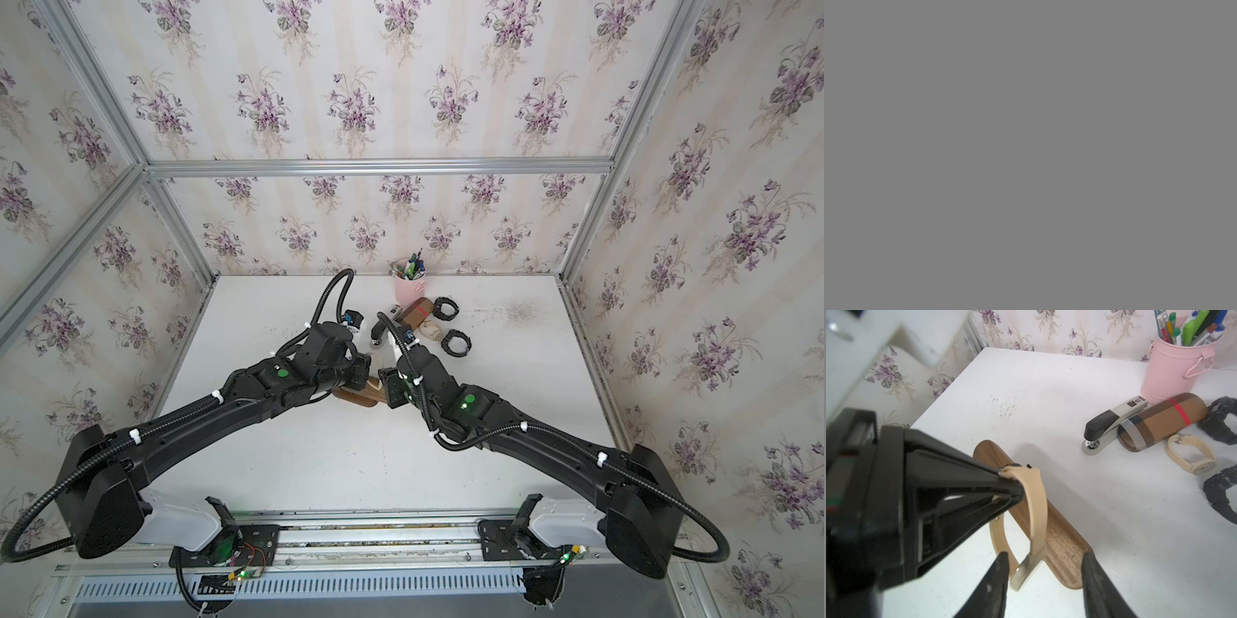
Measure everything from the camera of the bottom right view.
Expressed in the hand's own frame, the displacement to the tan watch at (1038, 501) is 0.003 m left, 0.020 m up and 0.023 m forward.
